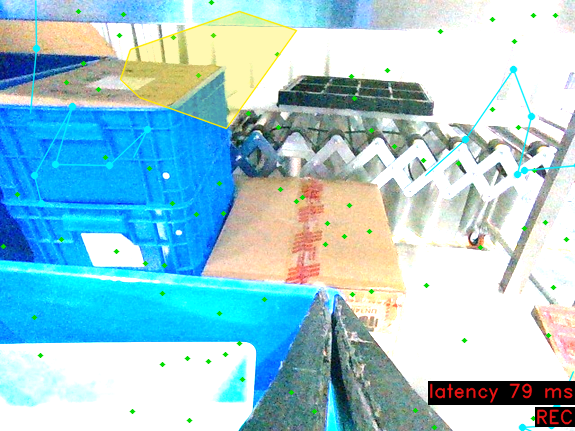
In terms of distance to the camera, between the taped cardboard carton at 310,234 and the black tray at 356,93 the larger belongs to the black tray.
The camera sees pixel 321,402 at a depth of 6.4 centimeters.
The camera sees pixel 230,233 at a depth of 78.9 centimeters.
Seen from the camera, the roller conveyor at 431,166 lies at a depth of 102.6 centimeters.
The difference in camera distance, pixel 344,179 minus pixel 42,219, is 44.9 centimeters.
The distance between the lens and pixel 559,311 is 94.1 centimeters.
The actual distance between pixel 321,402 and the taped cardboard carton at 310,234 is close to 73.0 centimeters.
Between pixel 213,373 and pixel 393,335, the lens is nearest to pixel 213,373.
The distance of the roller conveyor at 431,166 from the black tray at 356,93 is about 34.6 centimeters.
